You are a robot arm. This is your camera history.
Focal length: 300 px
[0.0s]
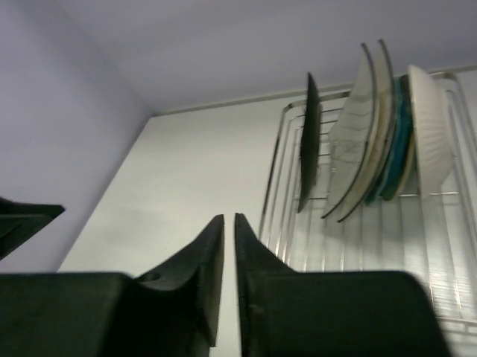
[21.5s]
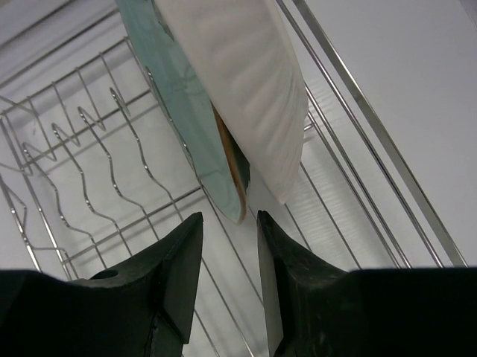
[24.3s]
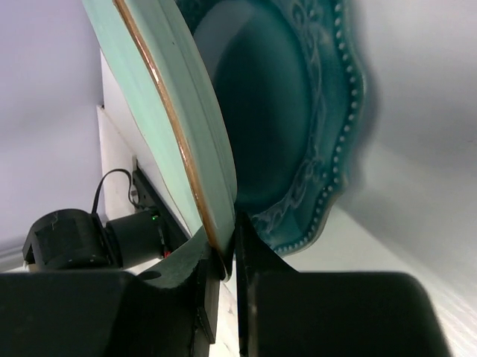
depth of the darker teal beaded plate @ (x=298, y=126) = 15.1 centimetres.
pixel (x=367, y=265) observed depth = 14.1 centimetres.
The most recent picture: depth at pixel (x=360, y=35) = 12.0 centimetres.
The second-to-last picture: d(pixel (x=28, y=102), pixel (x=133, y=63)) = 12.9 centimetres.
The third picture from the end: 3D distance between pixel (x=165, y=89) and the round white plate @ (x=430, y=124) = 85.3 centimetres.
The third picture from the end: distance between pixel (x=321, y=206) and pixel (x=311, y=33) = 40.6 centimetres.
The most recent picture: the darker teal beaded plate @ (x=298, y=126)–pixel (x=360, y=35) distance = 4.9 centimetres.
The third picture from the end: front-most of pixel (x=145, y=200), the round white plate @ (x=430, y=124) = The round white plate @ (x=430, y=124).
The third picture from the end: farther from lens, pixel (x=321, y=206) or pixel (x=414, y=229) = Pixel (x=321, y=206).
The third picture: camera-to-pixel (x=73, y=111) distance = 50.6 centimetres.
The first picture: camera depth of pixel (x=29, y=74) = 75.5 centimetres.
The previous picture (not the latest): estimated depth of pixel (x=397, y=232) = 27.2 centimetres.
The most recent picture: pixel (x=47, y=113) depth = 48.3 centimetres.
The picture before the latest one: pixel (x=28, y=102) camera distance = 32.8 centimetres.
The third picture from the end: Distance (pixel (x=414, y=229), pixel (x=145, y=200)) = 62.7 centimetres.
